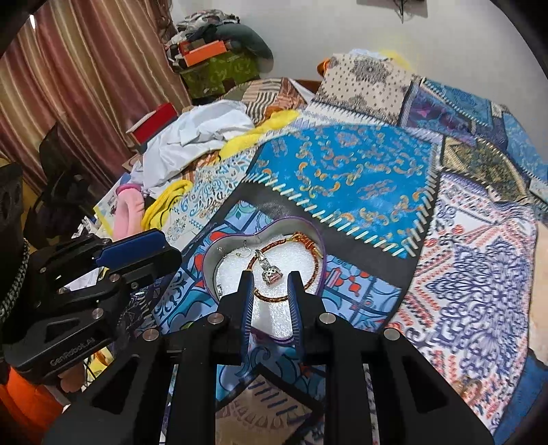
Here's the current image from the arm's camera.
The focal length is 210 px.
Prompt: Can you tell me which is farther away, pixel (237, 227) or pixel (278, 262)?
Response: pixel (237, 227)

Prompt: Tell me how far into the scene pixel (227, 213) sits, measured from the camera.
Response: about 23.0 centimeters

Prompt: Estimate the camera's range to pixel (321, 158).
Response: about 24.2 centimeters

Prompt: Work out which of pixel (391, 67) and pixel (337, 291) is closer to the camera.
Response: pixel (337, 291)

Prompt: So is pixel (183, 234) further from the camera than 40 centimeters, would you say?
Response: nope

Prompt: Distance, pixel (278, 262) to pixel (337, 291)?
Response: about 5.6 centimeters

